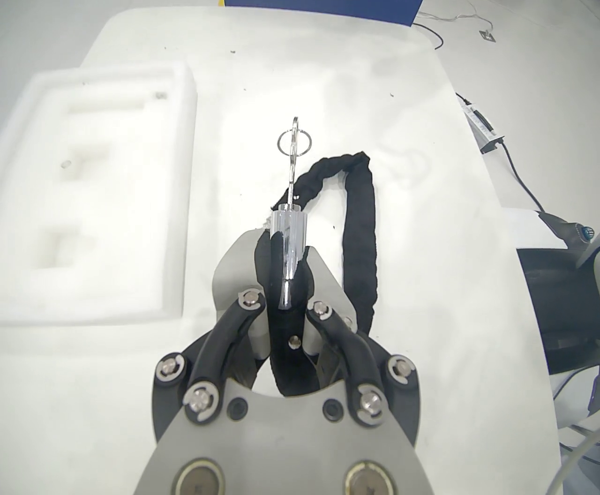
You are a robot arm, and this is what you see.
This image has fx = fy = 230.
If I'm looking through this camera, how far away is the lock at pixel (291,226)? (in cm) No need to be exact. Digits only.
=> 11
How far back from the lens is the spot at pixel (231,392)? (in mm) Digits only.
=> 62
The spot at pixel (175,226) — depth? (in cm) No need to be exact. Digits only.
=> 21
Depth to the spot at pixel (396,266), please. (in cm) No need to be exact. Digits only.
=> 24
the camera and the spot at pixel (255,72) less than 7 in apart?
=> Nope
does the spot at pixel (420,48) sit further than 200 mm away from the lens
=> Yep
